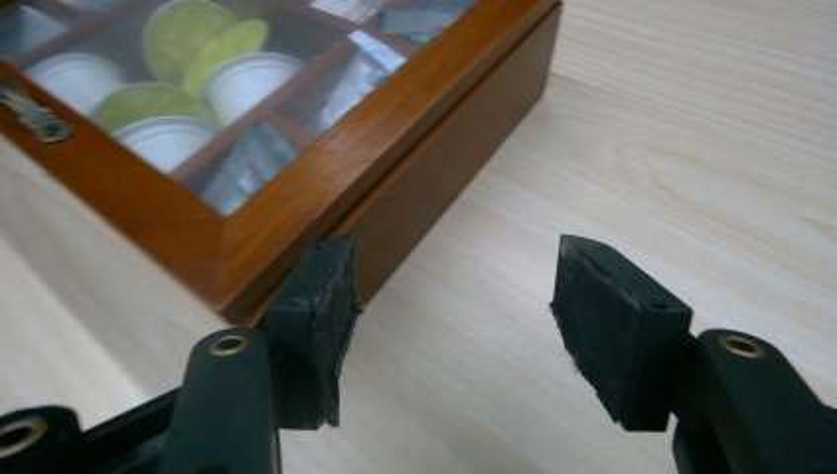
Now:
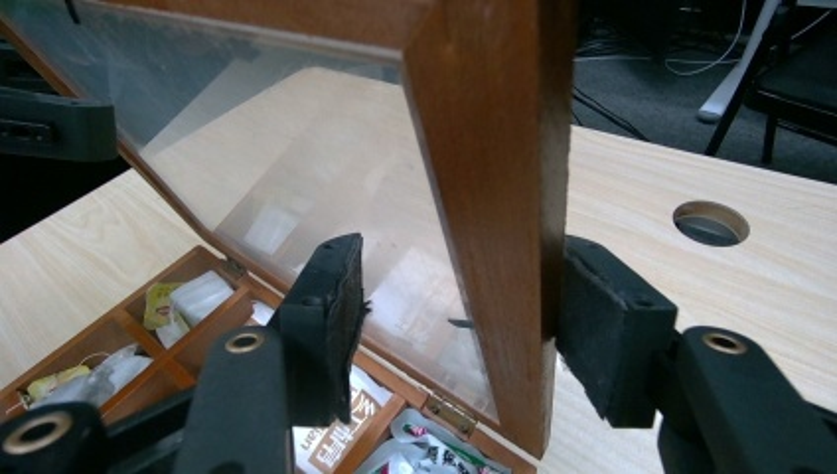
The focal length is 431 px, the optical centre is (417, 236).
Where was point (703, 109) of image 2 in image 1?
out of view
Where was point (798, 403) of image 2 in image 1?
on the gripper
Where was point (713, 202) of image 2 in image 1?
out of view
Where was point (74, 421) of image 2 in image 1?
on the gripper
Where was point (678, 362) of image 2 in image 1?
on the gripper
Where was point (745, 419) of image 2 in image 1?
on the gripper
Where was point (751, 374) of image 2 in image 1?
on the gripper
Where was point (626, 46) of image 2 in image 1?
out of view
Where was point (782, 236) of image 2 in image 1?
out of view
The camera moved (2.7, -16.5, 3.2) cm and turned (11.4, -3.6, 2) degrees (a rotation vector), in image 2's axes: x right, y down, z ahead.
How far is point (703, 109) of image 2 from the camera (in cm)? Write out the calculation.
Match in image 1: out of view, so can't triangulate
Depth ≈ 139.4 cm
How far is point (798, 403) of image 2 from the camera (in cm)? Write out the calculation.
Match in image 1: it moves with the camera, so can't triangulate
Depth ≈ 5.3 cm
